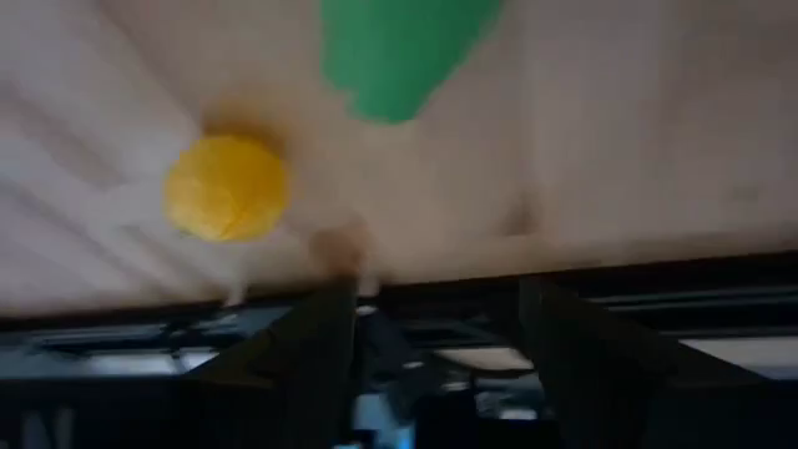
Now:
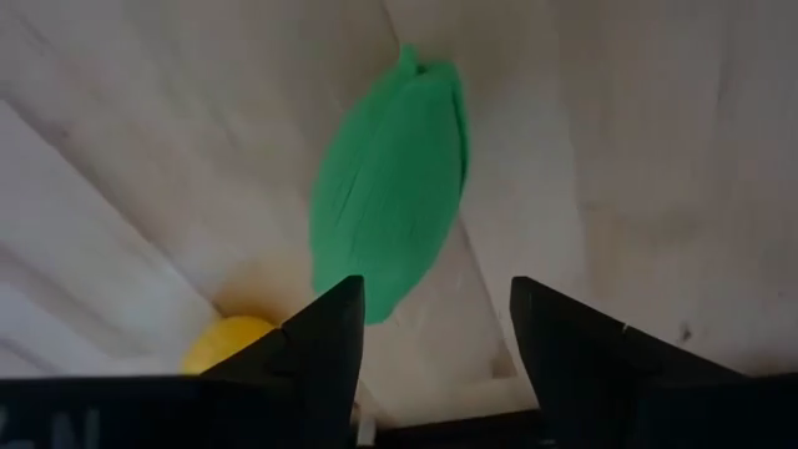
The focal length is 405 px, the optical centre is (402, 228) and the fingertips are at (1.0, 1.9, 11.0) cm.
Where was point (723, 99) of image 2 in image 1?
out of view
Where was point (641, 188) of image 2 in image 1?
out of view
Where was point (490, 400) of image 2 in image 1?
[501, 260]
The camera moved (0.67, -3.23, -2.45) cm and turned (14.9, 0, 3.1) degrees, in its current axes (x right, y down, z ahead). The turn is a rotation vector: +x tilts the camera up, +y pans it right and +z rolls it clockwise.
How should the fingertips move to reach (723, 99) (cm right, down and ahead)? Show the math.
Same point in image 1: out of view, so can't triangulate
Estimated depth ~ 13.4 cm
Right of the camera ~ 10.8 cm
Down from the camera ~ -4.3 cm
From the fingertips = (right, down, depth) - fingertips = (10.8, -4.3, 13.4) - (1.0, 1.9, 11.0) = (9.8, -6.2, 2.4) cm
Between the fingers? no
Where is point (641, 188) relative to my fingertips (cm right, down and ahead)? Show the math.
Same point in image 1: out of view, so can't triangulate
Estimated depth ~ 15.8 cm
Right of the camera = (x - centre x) * depth / focal length = (641 - 402) * 15.8 / 405 = 9.3 cm
Down from the camera = (y - centre y) * depth / focal length = (188 - 228) * 15.8 / 405 = -1.6 cm
From the fingertips = (right, down, depth) - fingertips = (9.3, -1.6, 15.8) - (1.0, 1.9, 11.0) = (8.3, -3.5, 4.8) cm
Between the fingers? no
